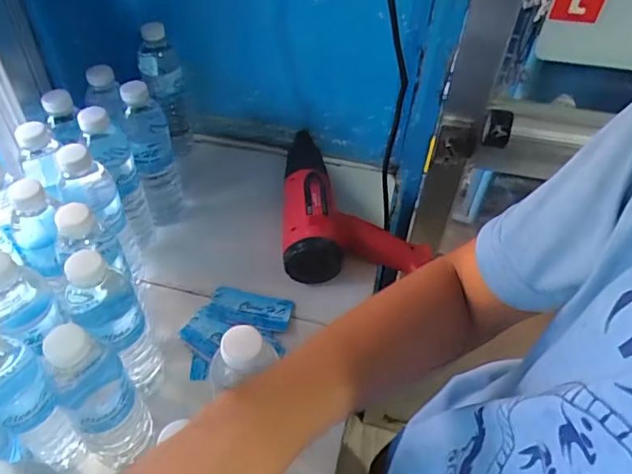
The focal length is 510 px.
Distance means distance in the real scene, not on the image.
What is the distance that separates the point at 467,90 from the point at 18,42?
55.6cm

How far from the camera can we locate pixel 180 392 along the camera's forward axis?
1.857 ft

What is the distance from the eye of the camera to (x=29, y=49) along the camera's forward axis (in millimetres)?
543

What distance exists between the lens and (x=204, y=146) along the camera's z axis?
0.88m

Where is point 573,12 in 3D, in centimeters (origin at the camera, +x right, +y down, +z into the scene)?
(27.3, -23.9, 56.5)

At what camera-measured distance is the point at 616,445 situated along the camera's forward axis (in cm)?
23.0

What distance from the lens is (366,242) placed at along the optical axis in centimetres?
65.9

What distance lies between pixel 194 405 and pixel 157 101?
0.47m

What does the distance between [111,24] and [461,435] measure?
2.699 ft

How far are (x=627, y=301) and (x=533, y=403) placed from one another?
0.08 m

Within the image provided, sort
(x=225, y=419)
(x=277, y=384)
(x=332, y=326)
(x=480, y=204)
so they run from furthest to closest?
(x=480, y=204), (x=332, y=326), (x=277, y=384), (x=225, y=419)

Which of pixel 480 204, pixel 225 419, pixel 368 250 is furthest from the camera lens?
pixel 480 204

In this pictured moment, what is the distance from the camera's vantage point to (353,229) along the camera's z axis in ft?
2.15

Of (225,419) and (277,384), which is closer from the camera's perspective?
(225,419)

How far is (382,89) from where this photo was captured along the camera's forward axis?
1.03 m

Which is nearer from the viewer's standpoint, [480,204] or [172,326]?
[172,326]

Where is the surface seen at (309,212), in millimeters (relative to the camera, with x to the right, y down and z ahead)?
(-9, -32, 667)

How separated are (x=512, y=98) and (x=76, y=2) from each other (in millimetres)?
685

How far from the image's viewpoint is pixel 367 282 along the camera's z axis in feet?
2.21

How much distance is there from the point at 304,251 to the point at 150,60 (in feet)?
1.35

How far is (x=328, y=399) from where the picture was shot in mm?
288

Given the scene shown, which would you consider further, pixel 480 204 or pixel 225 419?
pixel 480 204

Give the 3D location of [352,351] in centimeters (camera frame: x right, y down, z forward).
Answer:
(2.2, 7.2, 32.2)
